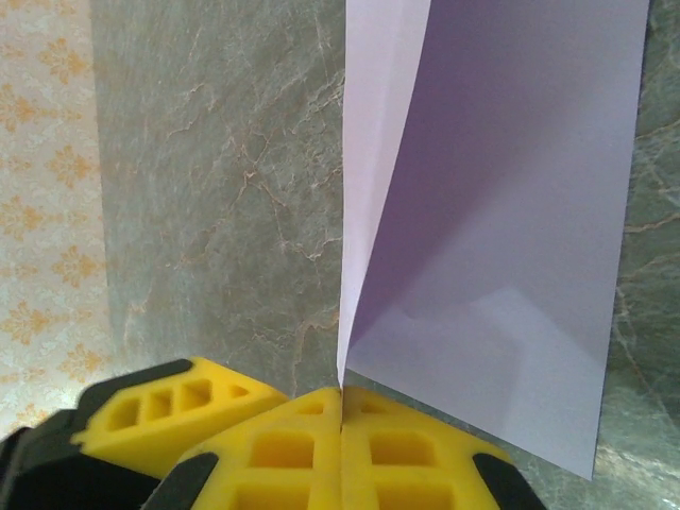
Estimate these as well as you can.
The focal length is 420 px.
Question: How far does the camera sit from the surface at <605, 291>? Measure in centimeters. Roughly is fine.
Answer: Maybe 10 centimeters.

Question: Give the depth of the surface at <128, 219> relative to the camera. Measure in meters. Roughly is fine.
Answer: The surface at <128, 219> sits about 0.46 meters away.

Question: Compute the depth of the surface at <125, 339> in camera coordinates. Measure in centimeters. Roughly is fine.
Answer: 51 centimeters, roughly.

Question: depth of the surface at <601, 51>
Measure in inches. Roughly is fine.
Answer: Roughly 4 inches from the viewpoint.

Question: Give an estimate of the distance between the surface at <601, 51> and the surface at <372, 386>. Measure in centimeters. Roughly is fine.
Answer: ~13 centimeters

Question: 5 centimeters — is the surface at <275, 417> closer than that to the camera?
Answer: No

